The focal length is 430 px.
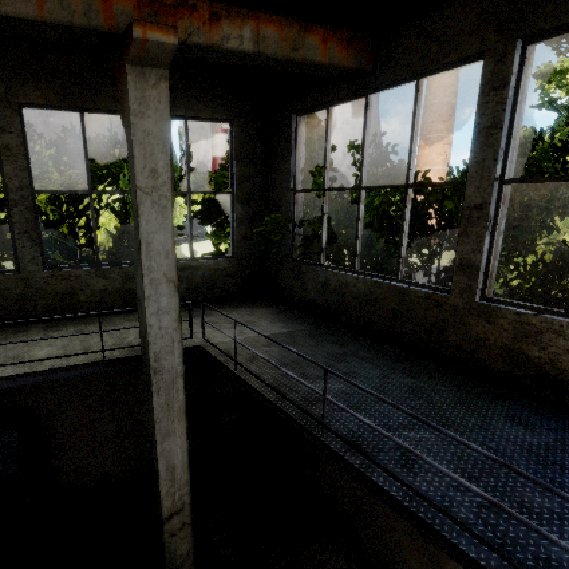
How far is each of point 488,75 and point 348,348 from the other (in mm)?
3548

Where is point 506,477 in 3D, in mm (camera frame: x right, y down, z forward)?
(1714, 1518, 3342)

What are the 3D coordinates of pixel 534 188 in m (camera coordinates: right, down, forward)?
(4.27, -1.57, 8.19)

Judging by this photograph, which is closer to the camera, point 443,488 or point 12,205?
point 443,488

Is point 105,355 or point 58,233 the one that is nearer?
point 105,355

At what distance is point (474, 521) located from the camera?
2.82 metres

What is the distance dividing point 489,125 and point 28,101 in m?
6.56

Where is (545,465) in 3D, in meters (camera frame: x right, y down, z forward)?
(2.10, 1.49, 3.53)

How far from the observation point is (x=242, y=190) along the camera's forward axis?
904cm

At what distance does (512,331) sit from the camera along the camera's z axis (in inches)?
195

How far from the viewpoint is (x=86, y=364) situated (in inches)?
215

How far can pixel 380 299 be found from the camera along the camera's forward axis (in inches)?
261

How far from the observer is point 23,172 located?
22.6 feet

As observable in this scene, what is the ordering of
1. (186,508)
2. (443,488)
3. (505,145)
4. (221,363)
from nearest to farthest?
(443,488), (505,145), (221,363), (186,508)

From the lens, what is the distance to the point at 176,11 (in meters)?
5.03

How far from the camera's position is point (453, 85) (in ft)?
217

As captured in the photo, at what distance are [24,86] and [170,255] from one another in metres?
4.03

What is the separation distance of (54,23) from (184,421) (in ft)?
15.7

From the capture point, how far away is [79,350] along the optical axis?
5.94 m

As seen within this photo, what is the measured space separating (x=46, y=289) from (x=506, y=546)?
24.5 feet

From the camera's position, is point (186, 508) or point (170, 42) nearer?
point (170, 42)

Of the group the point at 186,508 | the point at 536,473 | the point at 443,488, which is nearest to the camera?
the point at 443,488

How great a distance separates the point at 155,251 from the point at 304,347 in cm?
254
